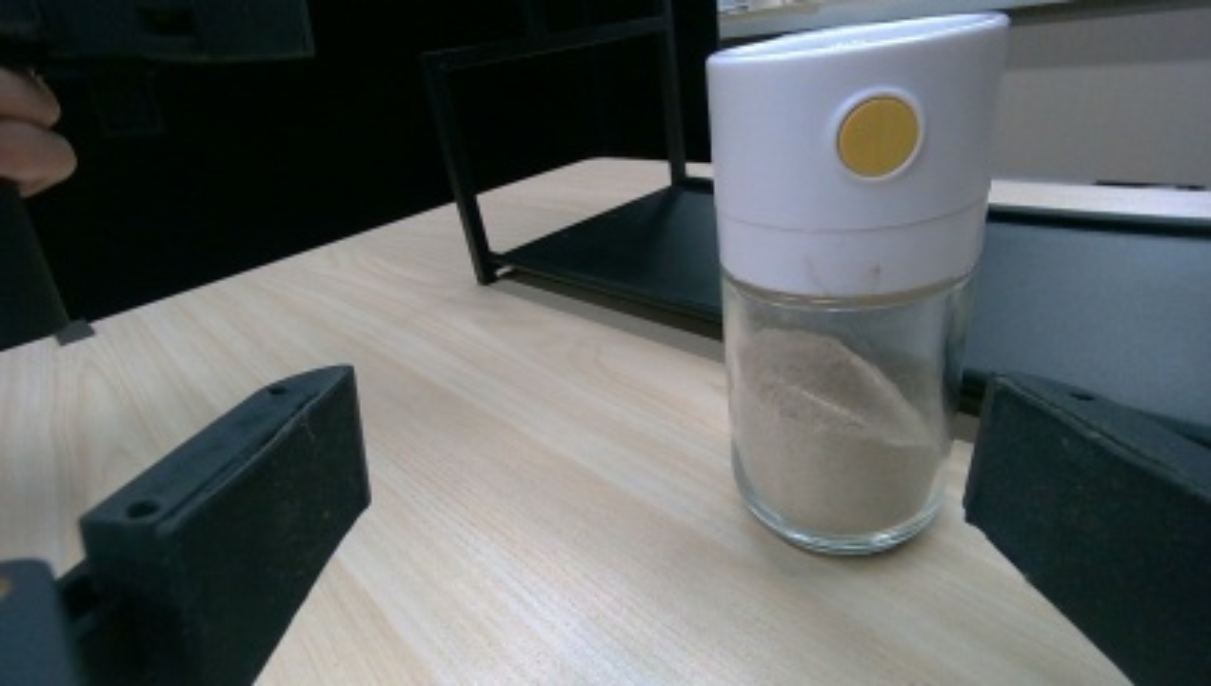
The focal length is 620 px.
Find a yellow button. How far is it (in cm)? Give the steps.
Position in the image: (881, 135)
Opposite edges: (838, 135), (918, 135)
Size in the image = 918 - 838 = 80 px
Real size ≈ 1.4 cm
Distance from the camera = focal length · real size / size in the image = 620 · 1.4 / 80 = 10.8 cm
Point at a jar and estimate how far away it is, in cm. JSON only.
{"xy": [843, 287], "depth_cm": 12.6}
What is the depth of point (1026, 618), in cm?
13.8
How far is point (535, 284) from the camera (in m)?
0.366
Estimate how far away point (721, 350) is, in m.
0.266
